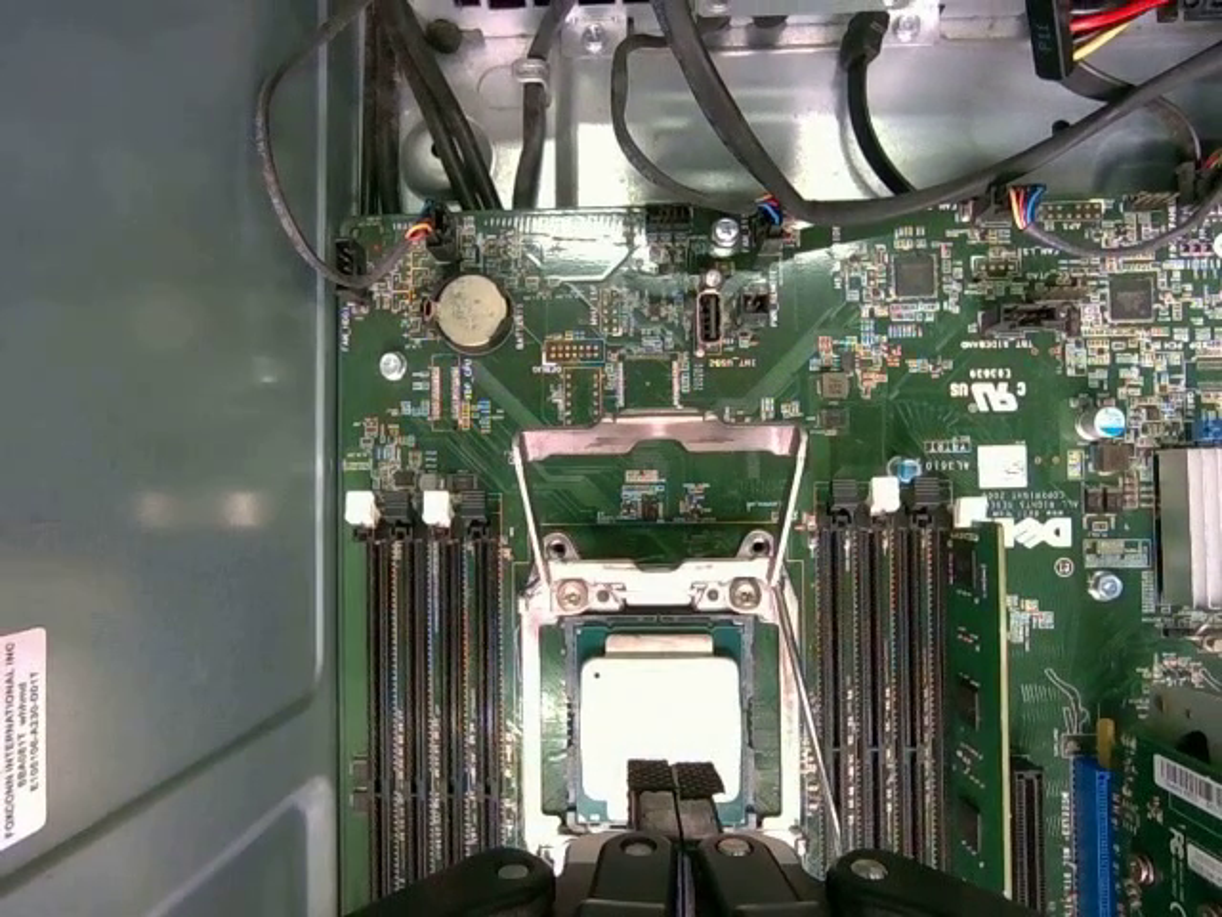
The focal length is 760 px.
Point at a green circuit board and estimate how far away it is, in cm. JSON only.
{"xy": [936, 342], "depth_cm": 20.7}
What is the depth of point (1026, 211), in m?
0.188
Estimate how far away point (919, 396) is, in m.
0.207
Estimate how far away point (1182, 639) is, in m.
0.201
